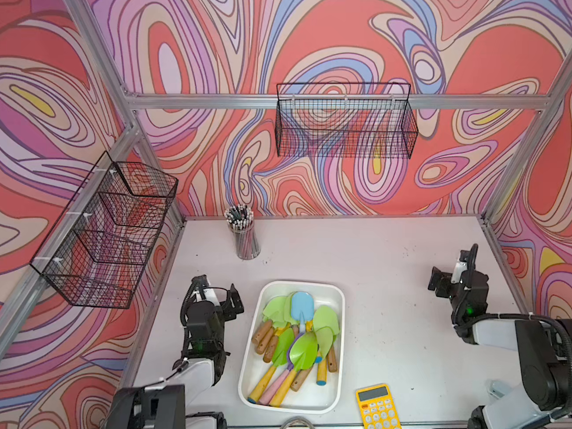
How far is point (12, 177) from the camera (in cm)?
58.9
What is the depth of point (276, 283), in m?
0.96
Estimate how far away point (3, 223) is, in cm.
57.1
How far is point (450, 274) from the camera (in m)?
0.86
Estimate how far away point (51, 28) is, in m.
0.68
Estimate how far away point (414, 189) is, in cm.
117.3
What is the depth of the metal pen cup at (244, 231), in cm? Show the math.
Physical size ≈ 19.5 cm
Opposite edges: (235, 204), (254, 258)
Size in the image = √((254 − 235)² + (258 − 204)²) = 57 px
Focal length ≈ 320 px
Depth = focal length × physical size ÷ size in the image = 320 × 19.5 ÷ 57 = 109.5 cm
